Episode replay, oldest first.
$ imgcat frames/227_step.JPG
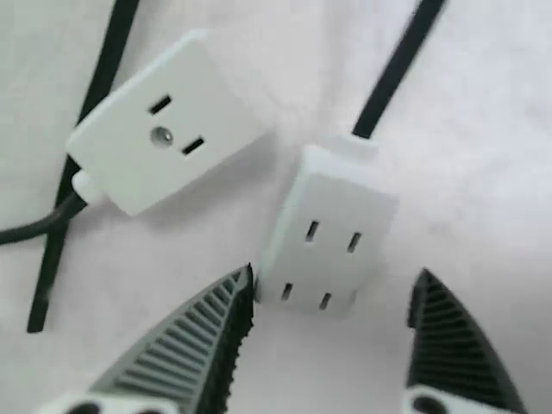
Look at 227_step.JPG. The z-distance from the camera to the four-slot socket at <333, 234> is 11 centimeters.
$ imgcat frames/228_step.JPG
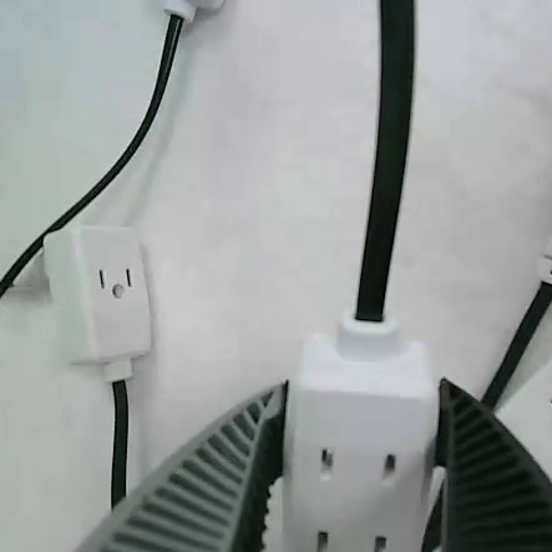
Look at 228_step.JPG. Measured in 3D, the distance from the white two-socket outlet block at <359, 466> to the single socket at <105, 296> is 11 centimeters.
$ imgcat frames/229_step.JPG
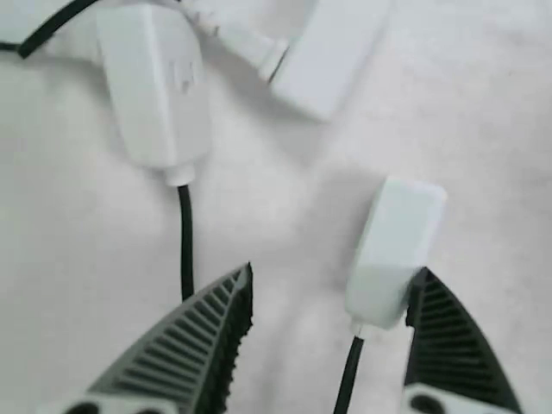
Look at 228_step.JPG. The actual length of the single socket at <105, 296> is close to 5 centimeters.
